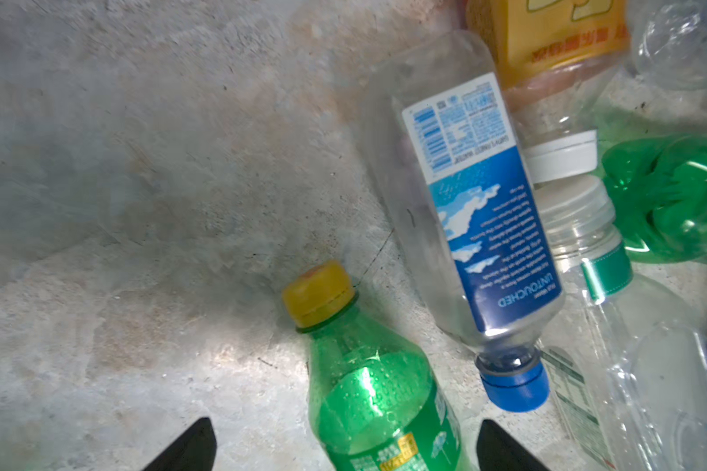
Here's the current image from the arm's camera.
Along the horizontal axis, does the gripper sit right of the green bottle near 382,416? Write 1 for yes and 0 for no.
=> 0
which way should the gripper go, right or left, to give the blue-capped bottle near 444,157 more room?
=> Left
Would the gripper's fingertips pass the blue-capped bottle near 444,157 on a forward move of 0.07 m? Write 1 for yes and 0 for no.
=> 1
The green bottle near 382,416 remains still. In the picture, must the blue-capped bottle near 444,157 travel down or up to get to it?
=> Down
